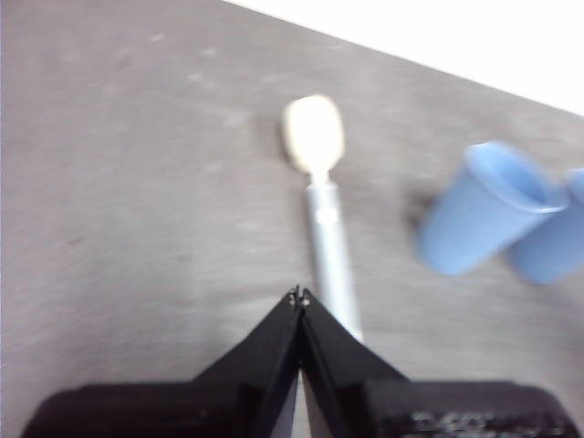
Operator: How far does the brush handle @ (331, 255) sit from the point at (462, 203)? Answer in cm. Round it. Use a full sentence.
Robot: The distance from the point at (462, 203) to the brush handle @ (331, 255) is 12cm.
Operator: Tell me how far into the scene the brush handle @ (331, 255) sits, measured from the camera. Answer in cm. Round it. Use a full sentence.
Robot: Looking through the camera, the brush handle @ (331, 255) is about 33cm away.
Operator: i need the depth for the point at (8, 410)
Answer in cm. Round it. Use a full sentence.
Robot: The distance between the lens and the point at (8, 410) is 20cm.
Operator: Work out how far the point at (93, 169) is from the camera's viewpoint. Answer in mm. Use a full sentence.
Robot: Seen from the camera, the point at (93, 169) lies at a depth of 326mm.
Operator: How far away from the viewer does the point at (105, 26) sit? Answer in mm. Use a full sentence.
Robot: The point at (105, 26) appears at a camera distance of 481mm.
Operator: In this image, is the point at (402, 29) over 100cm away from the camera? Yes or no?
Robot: no
